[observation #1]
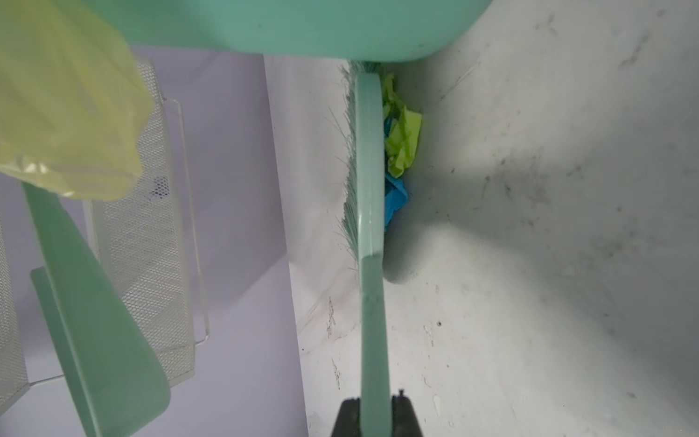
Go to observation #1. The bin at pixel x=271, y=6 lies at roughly 3.3 inches from the camera.
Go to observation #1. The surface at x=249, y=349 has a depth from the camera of 20.1 inches.
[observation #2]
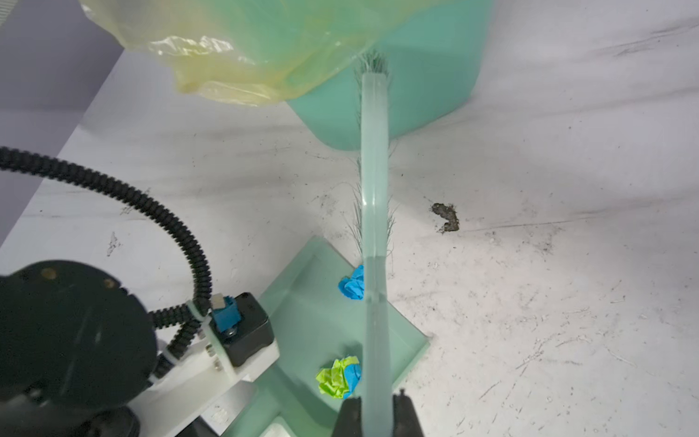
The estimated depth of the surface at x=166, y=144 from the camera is 16.7 inches.
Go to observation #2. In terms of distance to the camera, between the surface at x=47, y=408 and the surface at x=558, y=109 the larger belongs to the surface at x=558, y=109.
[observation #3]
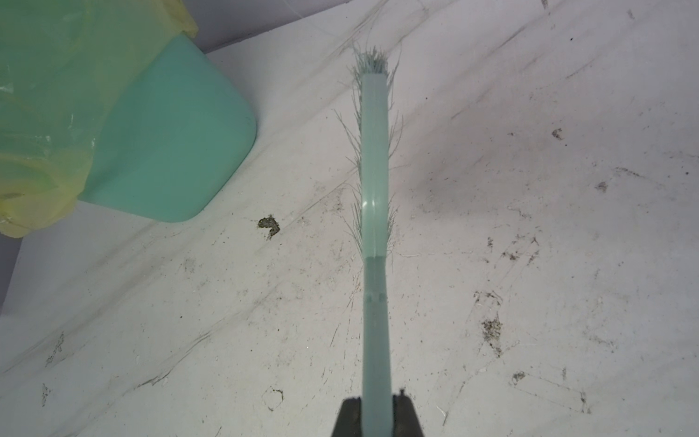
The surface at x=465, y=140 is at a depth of 11.8 inches.
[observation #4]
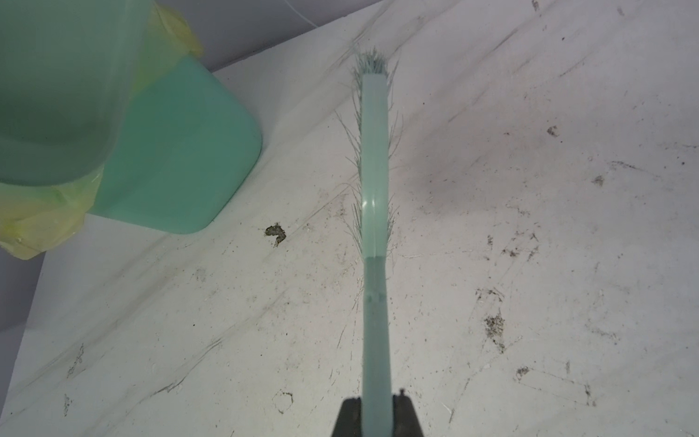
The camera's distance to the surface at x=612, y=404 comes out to 7.8 inches.
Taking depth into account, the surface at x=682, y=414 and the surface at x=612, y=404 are 1.5 inches apart.
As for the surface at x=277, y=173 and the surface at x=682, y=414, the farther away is the surface at x=277, y=173.
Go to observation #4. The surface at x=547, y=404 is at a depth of 8.5 inches.
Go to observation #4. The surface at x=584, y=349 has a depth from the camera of 8.5 inches.
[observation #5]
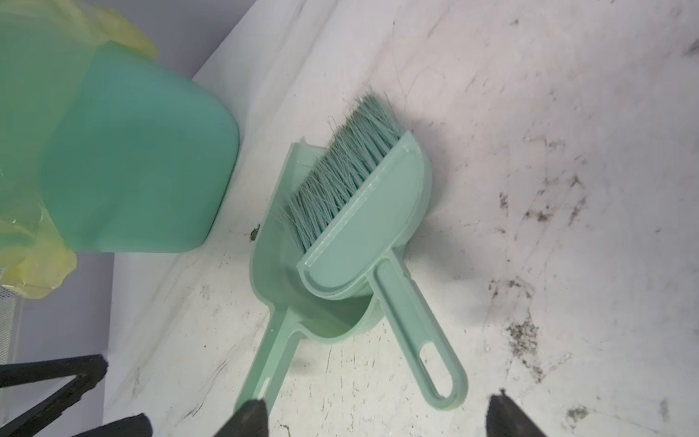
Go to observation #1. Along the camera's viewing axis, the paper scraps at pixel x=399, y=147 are 6.4 inches out.
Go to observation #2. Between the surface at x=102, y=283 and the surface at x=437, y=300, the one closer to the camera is the surface at x=102, y=283.
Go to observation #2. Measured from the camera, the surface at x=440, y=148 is 12.3 inches away.
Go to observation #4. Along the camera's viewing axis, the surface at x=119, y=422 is 16.1 inches out.
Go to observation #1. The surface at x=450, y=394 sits 6.0 inches from the camera.
